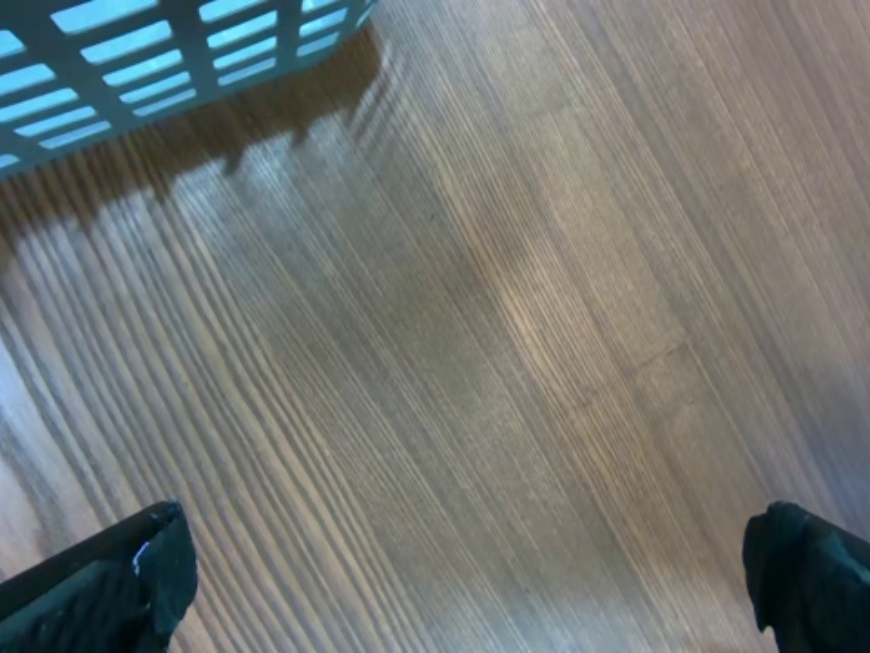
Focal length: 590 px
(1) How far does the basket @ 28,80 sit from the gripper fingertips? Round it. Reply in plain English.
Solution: The gap between the jaw tips and the basket is about 19 centimeters.
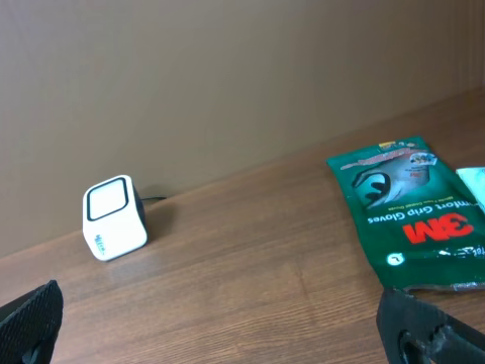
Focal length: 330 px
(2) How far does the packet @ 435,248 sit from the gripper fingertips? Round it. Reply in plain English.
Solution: The gap between the jaw tips and the packet @ 435,248 is about 29 centimeters.
